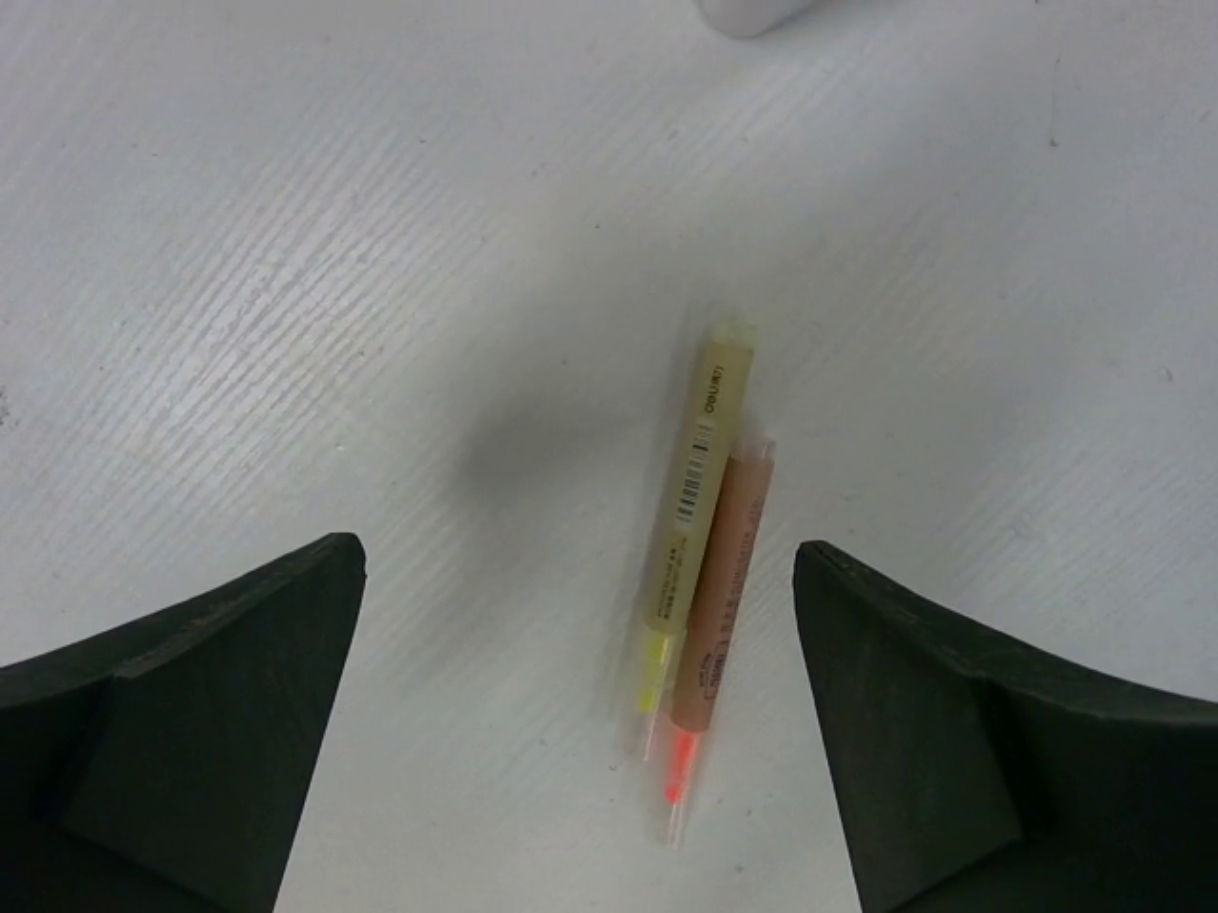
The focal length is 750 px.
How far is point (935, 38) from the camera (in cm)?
16.5
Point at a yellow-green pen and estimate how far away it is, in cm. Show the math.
Pixel: (716, 398)
Opposite edges: (634, 710), (738, 322)
Size in the image = √((738 − 634)² + (710 − 322)²) = 402 px
Real size ≈ 10.7 cm
Distance = focal length × real size / size in the image = 750 × 10.7 / 402 = 20.0 cm
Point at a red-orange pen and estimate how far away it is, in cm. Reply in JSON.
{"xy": [750, 466], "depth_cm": 18.7}
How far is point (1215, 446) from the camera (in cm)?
19.4
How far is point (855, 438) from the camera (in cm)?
18.8
